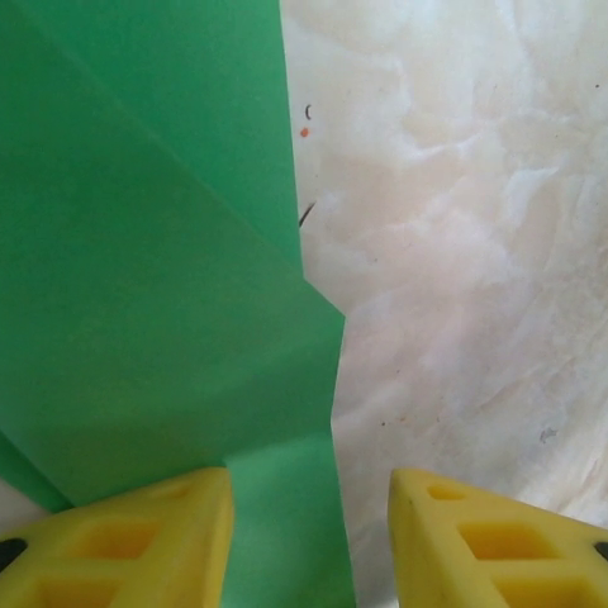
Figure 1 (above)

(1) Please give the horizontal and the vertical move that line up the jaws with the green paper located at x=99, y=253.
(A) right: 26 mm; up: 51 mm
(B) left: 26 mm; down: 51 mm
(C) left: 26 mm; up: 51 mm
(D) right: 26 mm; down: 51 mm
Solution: C
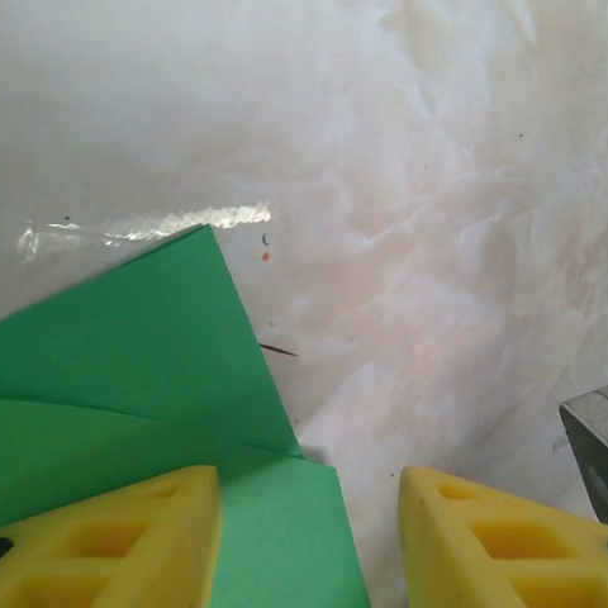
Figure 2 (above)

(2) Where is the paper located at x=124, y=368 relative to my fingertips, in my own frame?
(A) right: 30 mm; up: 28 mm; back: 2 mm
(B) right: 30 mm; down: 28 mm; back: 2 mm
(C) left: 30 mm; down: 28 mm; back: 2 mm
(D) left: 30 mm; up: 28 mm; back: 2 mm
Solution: D
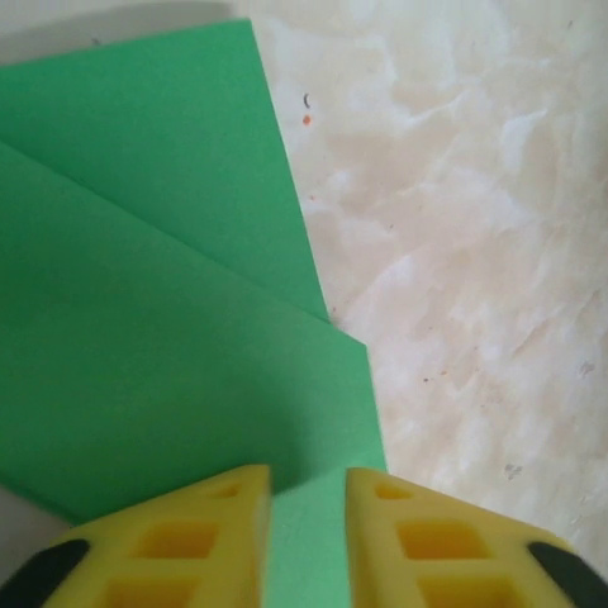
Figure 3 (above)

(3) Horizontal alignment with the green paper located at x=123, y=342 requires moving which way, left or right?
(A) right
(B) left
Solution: B
